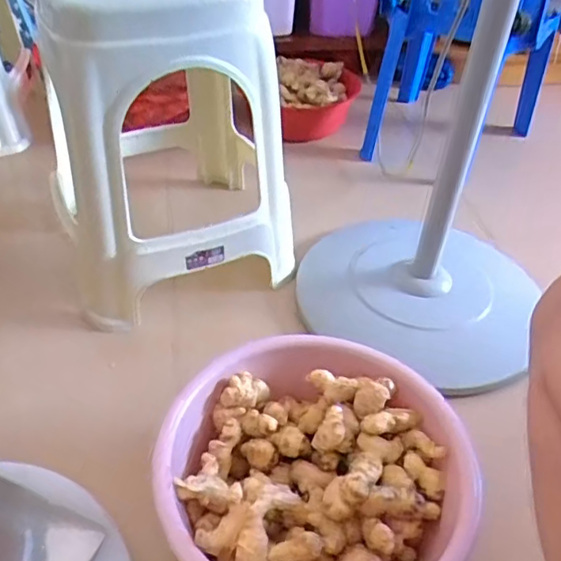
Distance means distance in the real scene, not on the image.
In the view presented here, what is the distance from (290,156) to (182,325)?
0.521m

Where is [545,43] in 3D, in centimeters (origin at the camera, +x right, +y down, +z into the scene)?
(53.8, -48.1, 116.4)

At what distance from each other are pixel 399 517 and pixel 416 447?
85 millimetres

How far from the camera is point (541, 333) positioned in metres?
0.435

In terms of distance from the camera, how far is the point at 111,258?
78.3 cm

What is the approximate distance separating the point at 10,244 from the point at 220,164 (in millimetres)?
435

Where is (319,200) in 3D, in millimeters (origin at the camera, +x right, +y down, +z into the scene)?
(89, -184, 1311)

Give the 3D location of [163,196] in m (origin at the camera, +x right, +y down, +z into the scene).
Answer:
(-0.244, -0.174, 1.171)

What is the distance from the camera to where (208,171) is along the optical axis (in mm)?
1129

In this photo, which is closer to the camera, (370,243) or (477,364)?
(477,364)

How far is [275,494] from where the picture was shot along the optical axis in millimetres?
552

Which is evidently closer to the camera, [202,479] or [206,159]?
[202,479]

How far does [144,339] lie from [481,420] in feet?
1.597

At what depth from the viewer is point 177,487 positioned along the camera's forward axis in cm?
55.9

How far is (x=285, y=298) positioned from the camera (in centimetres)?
96.3

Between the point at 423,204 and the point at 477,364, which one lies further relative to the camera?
the point at 423,204

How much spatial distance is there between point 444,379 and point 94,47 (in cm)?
65.7

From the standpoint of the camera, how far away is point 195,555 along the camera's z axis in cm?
49.8

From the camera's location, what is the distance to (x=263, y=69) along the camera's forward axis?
2.415ft

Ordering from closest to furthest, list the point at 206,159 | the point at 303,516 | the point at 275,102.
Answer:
the point at 303,516
the point at 275,102
the point at 206,159

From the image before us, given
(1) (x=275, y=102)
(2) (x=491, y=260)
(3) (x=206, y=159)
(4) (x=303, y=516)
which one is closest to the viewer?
(4) (x=303, y=516)

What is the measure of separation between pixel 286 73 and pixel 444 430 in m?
0.962

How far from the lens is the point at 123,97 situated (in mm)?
671
